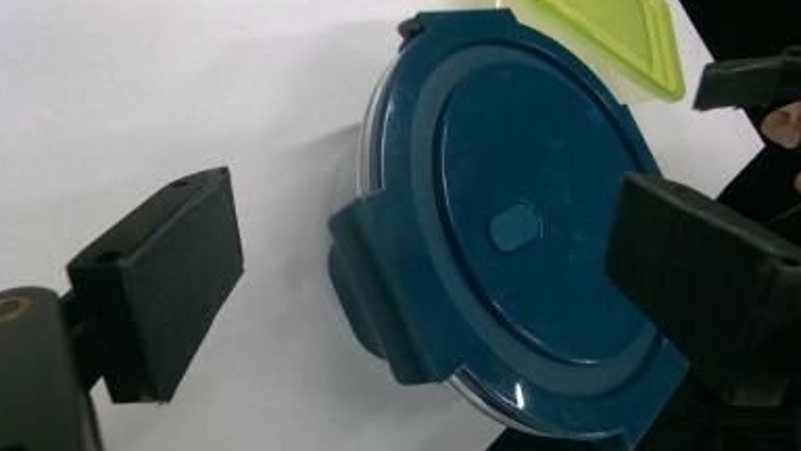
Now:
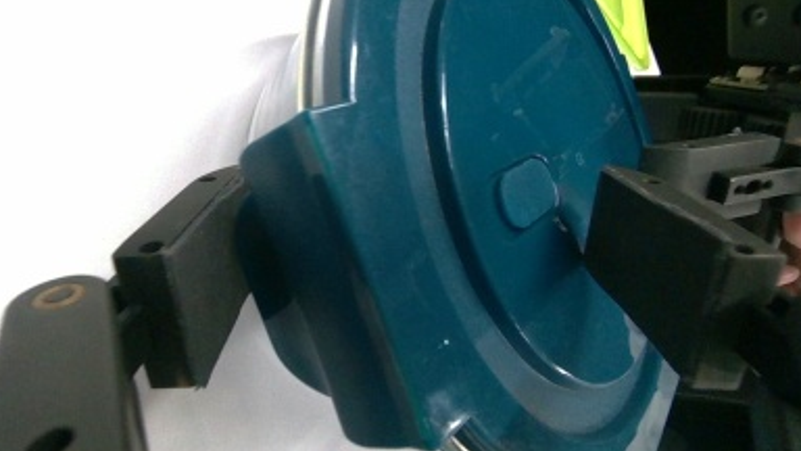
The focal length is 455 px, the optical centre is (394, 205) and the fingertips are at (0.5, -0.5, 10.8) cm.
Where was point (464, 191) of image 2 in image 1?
[460, 232]
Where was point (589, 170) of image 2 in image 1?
[574, 205]
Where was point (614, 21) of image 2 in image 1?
[640, 66]
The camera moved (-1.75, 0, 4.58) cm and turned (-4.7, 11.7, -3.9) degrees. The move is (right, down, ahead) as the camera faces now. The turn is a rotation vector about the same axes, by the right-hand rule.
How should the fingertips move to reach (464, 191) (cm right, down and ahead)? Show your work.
In image 1: (460, 232)
Lens distortion: small
With the camera's turn undone = (460, 232) rotated by (4.7, -11.7, 3.9) degrees = (366, 196)
Shift in x = 366 − 464 = -98 px
Pixels from centre = 366 − 394 = -28 px
Depth = (focal length × move right − pixels from centre × move ahead) / shift = (455 × (-1.75) − (-28) × 4.58) / (-98) = (-796.25 − (-128.24)) / (-98) = -668.01 / (-98) = 6.8 cm
Right of the camera = (x − centre x) × depth / focal length = (464 − 394) × 6.8 / 455 = 1.0 cm
Down from the camera = (y − centre y) × depth / focal length = (191 − 205) × 6.8 / 455 = -0.2 cm
From the fingertips = (right, down, depth) − fingertips = (1.0, -0.2, 6.8) − (0.5, -0.5, 10.8) = (0.5, 0.3, -4.0) cm
Between the fingers? maybe
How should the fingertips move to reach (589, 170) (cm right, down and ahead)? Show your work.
In image 1: (574, 205)
Lens distortion: small
With the camera's turn undone = (574, 205) rotated by (4.7, -11.7, 3.9) degrees = (474, 177)
Shift in x = 474 − 589 = -115 px
Pixels from centre = 474 − 394 = 80 px
Depth = (focal length × move right − pixels from centre × move ahead) / shift = (455 × (-1.75) − 80 × 4.58) / (-115) = (-796.25 − 366.4) / (-115) = -1162.65 / (-115) = 10.1 cm
Right of the camera = (x − centre x) × depth / focal length = (589 − 394) × 10.1 / 455 = 4.3 cm
Down from the camera = (y − centre y) × depth / focal length = (170 − 205) × 10.1 / 455 = -0.8 cm
From the fingertips = (right, down, depth) − fingertips = (4.3, -0.8, 10.1) − (0.5, -0.5, 10.8) = (3.8, -0.3, -0.7) cm
Between the fingers? maybe
